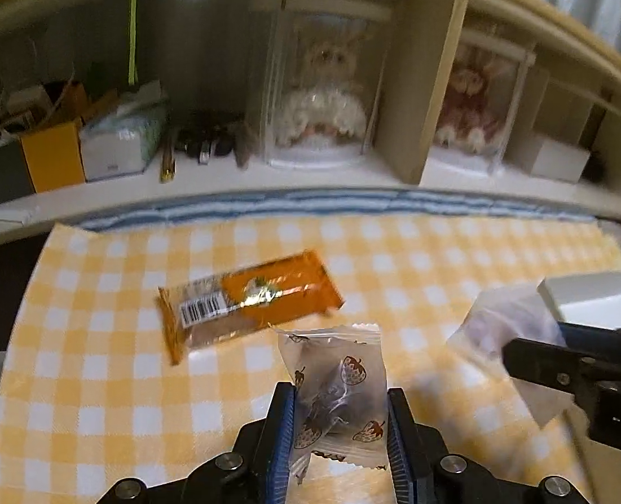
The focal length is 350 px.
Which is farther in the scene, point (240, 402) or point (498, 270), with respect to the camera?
point (498, 270)

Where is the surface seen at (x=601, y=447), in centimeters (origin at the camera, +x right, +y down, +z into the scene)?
(22.6, 14.2, 18.0)

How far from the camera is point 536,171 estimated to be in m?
0.534

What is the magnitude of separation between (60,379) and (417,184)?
1.339ft

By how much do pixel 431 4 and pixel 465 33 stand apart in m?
0.096

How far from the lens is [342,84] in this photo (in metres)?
0.406

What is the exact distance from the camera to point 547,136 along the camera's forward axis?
514mm

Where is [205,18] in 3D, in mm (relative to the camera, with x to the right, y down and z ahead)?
(-170, -374, 466)

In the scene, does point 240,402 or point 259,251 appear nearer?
point 240,402

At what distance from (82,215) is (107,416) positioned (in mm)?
239

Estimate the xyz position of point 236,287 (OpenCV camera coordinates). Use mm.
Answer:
(-51, 24, 243)

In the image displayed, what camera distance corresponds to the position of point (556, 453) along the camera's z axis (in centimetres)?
19.9

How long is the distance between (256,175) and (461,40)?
317 mm

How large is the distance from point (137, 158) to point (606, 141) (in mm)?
1002

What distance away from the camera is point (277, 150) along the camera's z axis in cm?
42.9

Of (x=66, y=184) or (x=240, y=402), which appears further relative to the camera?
(x=66, y=184)

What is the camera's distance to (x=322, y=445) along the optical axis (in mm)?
114

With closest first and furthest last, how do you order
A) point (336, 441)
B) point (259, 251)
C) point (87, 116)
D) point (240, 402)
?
point (336, 441) < point (240, 402) < point (259, 251) < point (87, 116)

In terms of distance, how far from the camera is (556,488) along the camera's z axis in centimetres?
5.4

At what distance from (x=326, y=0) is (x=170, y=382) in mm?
381

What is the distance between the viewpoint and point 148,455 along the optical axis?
6.74 inches

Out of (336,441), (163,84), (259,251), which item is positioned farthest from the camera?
(163,84)

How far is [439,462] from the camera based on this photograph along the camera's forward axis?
0.074 m
